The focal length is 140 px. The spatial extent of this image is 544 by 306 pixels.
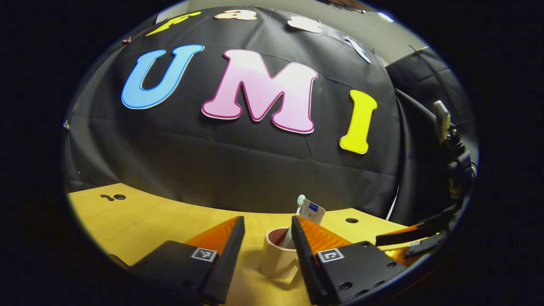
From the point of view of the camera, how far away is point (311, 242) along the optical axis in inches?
3.29

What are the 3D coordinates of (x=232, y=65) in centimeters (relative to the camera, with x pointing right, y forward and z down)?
(-12.7, 36.1, -32.8)

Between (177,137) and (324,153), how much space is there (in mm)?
491

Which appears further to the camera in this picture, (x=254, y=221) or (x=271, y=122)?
(x=271, y=122)

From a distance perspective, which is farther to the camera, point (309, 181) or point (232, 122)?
point (309, 181)

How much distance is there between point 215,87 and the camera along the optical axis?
1.176 feet

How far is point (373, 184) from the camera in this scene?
1.795 ft

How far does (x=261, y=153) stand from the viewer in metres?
0.427

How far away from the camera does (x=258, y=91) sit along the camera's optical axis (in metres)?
0.396

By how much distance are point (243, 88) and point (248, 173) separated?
0.987 feet

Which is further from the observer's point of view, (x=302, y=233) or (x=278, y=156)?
(x=278, y=156)

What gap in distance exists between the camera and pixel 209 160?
0.388 m

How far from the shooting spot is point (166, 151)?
1.125 ft

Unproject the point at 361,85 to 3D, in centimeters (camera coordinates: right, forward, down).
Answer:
(43.2, 49.9, -37.1)

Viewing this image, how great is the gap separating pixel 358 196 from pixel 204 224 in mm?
625

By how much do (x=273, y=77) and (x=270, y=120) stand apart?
176 mm

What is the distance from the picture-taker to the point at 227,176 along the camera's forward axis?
0.409 m
